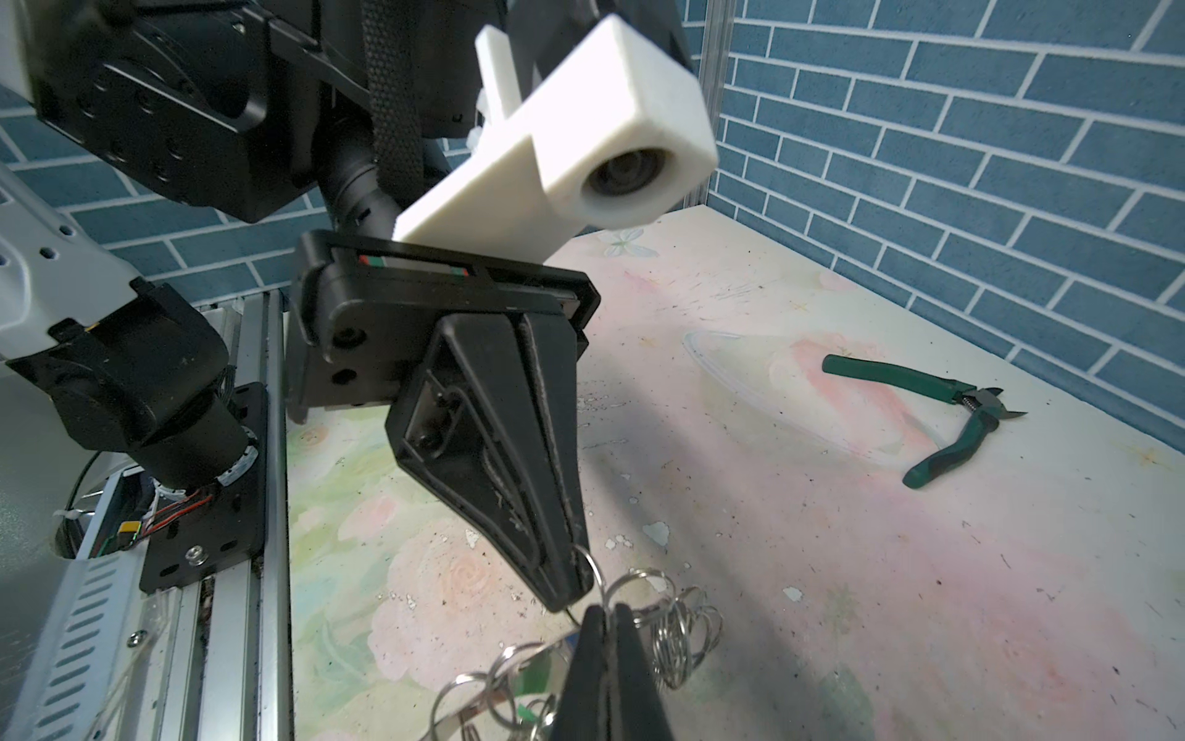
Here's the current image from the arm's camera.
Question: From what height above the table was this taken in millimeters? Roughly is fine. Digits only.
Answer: 297

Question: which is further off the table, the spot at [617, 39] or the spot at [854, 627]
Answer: spot at [617, 39]

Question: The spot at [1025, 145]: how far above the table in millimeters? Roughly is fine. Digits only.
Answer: 181

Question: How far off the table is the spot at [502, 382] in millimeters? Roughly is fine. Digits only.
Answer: 219

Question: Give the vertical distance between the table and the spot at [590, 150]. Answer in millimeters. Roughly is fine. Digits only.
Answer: 275

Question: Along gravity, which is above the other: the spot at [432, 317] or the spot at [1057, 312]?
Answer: spot at [432, 317]

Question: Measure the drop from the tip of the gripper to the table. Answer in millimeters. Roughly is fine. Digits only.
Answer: 196

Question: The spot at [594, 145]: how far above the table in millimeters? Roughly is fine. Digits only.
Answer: 275

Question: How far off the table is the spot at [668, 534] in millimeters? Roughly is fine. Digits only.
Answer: 0

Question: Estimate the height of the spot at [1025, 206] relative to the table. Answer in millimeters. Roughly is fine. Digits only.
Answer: 133

